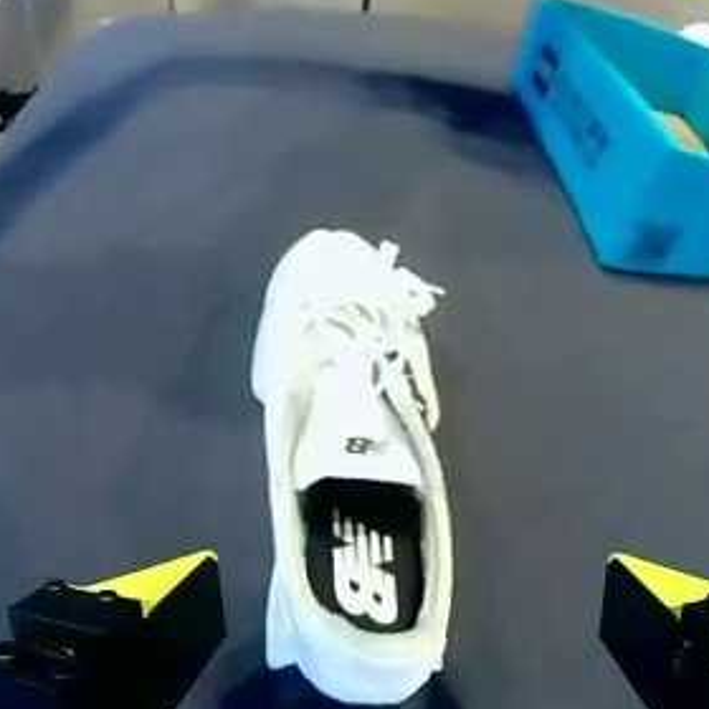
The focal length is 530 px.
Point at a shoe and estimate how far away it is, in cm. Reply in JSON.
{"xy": [360, 588], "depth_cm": 24.3}
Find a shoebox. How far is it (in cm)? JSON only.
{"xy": [697, 183], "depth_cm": 37.2}
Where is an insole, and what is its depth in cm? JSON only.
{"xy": [365, 525], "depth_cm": 26.2}
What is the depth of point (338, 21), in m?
0.69
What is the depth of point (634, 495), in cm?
33.8
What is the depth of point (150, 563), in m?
0.26
